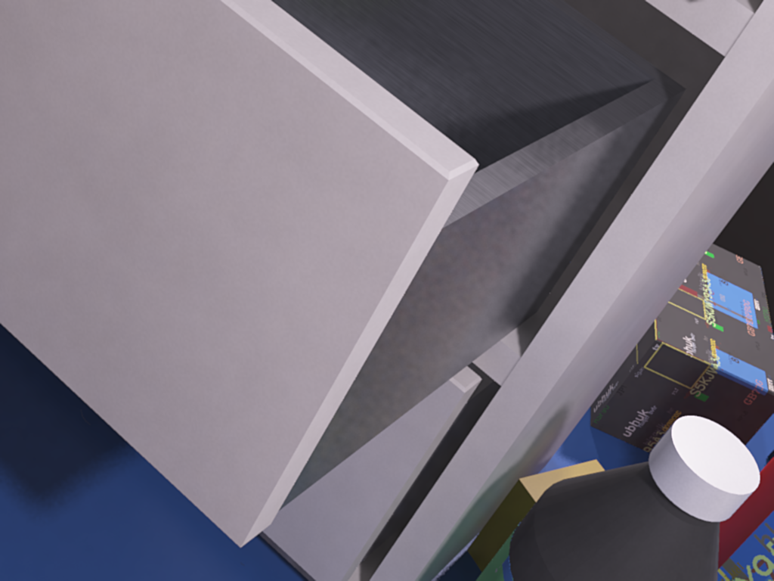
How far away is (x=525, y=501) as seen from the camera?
20.44 inches

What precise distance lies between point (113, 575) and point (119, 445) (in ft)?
0.209

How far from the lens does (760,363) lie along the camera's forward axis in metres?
0.641

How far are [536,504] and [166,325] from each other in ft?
0.539

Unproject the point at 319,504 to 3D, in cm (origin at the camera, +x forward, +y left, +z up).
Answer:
(46.5, 2.5, -7.9)

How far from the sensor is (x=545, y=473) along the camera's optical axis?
0.531 meters

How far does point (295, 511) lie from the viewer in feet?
1.551

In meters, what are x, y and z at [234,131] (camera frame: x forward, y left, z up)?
(0.259, 0.031, 0.033)

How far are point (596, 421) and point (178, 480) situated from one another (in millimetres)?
382

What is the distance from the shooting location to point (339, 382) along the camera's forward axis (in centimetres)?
27.1

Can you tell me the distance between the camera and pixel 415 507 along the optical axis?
51.9 centimetres

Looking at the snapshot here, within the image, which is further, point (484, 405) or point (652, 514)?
point (484, 405)

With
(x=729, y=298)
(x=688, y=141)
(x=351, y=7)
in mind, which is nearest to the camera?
(x=688, y=141)

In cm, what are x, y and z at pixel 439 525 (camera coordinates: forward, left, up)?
(45.2, -1.9, -8.5)

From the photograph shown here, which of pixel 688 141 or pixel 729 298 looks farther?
pixel 729 298

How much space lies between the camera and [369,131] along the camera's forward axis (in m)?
0.241

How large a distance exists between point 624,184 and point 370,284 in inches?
12.04

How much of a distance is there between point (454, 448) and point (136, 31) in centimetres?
27.0

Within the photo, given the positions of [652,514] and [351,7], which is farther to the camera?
[351,7]

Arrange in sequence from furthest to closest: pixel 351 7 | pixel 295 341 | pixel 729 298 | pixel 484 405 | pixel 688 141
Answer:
1. pixel 729 298
2. pixel 484 405
3. pixel 351 7
4. pixel 688 141
5. pixel 295 341

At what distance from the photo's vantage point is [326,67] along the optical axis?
24.6cm

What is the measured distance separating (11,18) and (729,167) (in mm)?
222

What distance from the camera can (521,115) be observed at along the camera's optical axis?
0.404 meters
